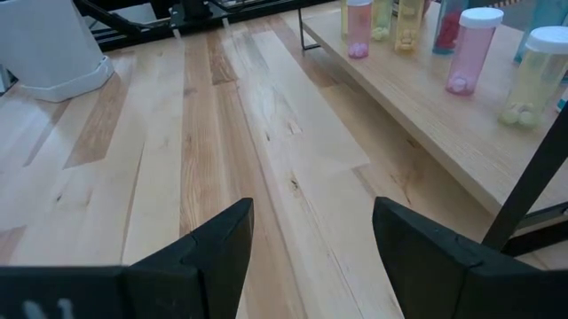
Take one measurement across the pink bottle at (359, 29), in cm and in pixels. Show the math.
Real span: about 2.3 cm
Opposite edges: (348, 29), (370, 29)
Span in the image = 370 - 348 = 22 px
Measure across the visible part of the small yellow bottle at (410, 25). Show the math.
Real span: about 2.3 cm
Opposite edges: (397, 24), (420, 27)
Span in the image = sqrt((420 - 397)^2 + (27 - 24)^2) = 23 px
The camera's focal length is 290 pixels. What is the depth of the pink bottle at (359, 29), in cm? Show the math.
Depth = focal length * real span / span in the image = 290 * 2.3 / 22 = 30.3 cm
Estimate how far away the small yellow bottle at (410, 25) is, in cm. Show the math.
Depth = focal length * real span / span in the image = 290 * 2.3 / 23 = 29.0 cm
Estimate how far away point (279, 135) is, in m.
0.31
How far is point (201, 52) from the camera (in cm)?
53.3
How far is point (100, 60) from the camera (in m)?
0.48
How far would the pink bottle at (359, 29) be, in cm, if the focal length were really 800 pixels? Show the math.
Depth = focal length * real span / span in the image = 800 * 2.3 / 22 = 83.6 cm
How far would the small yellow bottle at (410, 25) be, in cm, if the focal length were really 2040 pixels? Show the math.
Depth = focal length * real span / span in the image = 2040 * 2.3 / 23 = 204.0 cm
